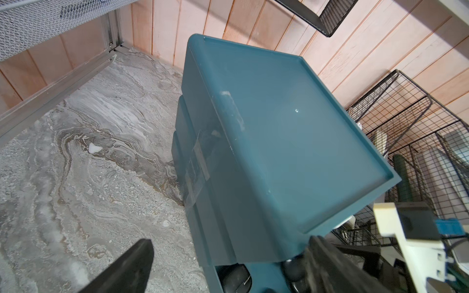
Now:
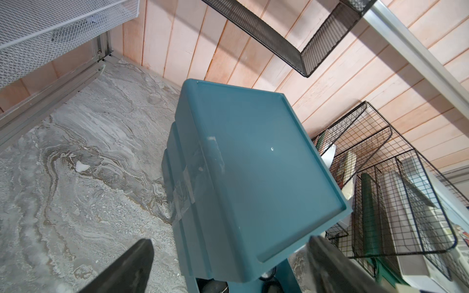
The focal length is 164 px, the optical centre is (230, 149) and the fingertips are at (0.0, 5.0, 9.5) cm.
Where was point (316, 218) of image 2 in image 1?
[360, 186]
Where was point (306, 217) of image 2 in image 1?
[348, 186]
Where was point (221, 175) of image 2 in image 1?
[240, 133]
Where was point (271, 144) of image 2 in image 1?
[294, 105]
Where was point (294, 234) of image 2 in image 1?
[337, 203]
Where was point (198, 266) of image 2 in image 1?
[218, 251]
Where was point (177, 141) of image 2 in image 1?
[185, 112]
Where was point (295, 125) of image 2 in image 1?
[319, 88]
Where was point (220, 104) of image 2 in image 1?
[233, 58]
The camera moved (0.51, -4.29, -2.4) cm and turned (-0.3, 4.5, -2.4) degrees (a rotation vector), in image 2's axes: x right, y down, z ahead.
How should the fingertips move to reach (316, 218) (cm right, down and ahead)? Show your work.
Match in image 1: (360, 186)
Lens distortion: small, but non-square pixels can throw off triangulation
Depth by eye ≈ 18.5 cm
Right of the camera ≈ 9.7 cm
Down from the camera ≈ 7.2 cm
Offset = (right, down, depth) − fingertips = (9.7, 7.2, 18.5) − (0.0, 5.0, 9.5) = (9.7, 2.2, 9.0) cm
Between the fingers? no
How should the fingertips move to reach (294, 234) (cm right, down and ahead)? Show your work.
Match in image 1: (337, 203)
Lens distortion: small, but non-square pixels can throw off triangulation
Depth by eye ≈ 16.1 cm
Right of the camera ≈ 6.3 cm
Down from the camera ≈ 7.7 cm
Offset = (right, down, depth) − fingertips = (6.3, 7.7, 16.1) − (0.0, 5.0, 9.5) = (6.3, 2.7, 6.6) cm
Between the fingers? no
